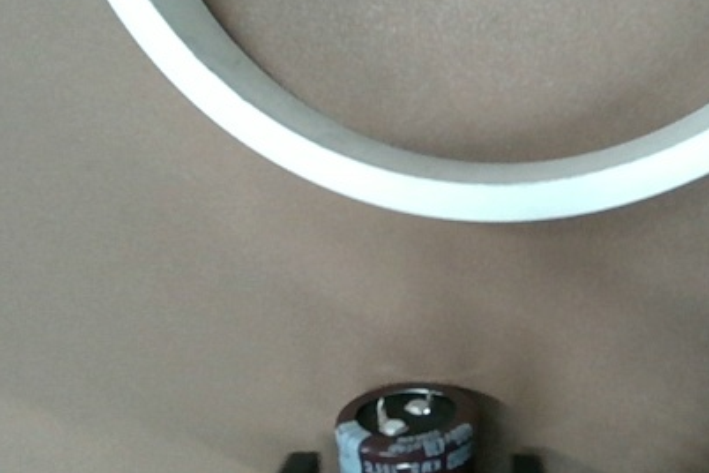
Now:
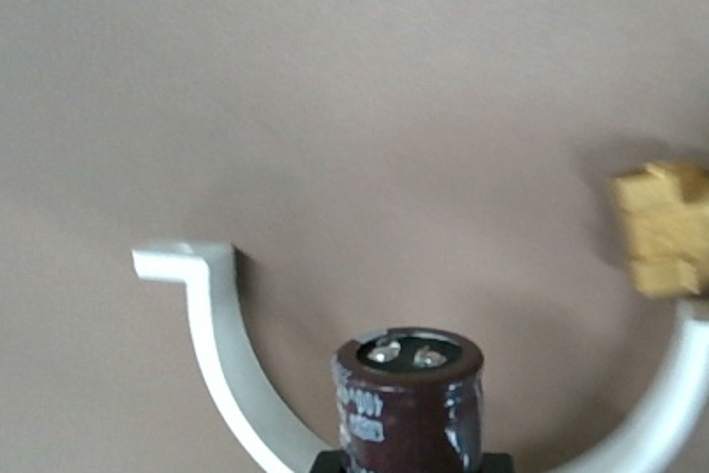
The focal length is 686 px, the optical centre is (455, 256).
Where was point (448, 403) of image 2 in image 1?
moved
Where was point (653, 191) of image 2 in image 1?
out of view
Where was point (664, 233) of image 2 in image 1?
out of view
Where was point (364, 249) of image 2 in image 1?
out of view
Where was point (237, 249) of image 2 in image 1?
out of view
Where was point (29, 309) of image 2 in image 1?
out of view
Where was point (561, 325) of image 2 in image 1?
out of view
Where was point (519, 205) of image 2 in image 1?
out of view
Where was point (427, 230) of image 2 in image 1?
out of view
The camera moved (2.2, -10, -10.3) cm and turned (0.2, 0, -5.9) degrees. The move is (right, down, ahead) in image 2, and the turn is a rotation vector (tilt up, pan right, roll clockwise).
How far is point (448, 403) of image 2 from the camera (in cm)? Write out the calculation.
Match in image 1: it moved, so can't triangulate
Depth ≈ 13.3 cm
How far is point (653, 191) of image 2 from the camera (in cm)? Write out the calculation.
Match in image 1: out of view, so can't triangulate
Depth ≈ 18.5 cm
